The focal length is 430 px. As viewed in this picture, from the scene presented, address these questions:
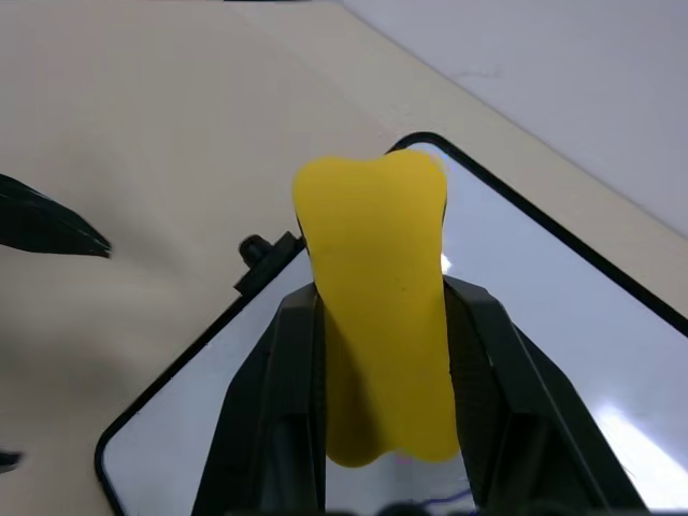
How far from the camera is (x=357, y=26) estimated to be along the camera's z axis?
27.0 cm

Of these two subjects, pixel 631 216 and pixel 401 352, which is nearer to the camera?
pixel 401 352

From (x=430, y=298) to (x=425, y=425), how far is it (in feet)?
0.089

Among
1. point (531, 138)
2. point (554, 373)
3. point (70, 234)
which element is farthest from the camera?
point (531, 138)

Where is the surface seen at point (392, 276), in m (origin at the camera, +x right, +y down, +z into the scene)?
(0.012, 0.004, 0.092)

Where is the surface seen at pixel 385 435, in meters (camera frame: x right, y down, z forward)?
(0.010, 0.038, 0.091)

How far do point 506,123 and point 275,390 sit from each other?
199 mm

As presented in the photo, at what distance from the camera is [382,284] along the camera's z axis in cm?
9.1

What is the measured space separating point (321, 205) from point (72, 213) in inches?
4.49

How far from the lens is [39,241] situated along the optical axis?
0.150 metres

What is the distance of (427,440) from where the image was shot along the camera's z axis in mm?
90

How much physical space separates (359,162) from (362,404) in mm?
54

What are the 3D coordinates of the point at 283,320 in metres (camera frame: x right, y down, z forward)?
(-0.010, 0.012, 0.079)

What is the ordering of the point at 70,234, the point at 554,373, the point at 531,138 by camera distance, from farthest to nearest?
the point at 531,138 > the point at 70,234 > the point at 554,373

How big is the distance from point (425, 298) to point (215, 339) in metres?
0.111

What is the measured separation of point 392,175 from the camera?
0.313 ft

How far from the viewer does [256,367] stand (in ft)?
0.234

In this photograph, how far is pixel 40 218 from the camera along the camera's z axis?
5.71 inches

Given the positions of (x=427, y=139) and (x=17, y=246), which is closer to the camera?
(x=17, y=246)

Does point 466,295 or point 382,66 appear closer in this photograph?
point 466,295

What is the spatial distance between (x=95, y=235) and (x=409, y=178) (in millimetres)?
122

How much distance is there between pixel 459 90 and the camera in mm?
234

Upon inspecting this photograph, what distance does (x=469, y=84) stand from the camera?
0.771 feet
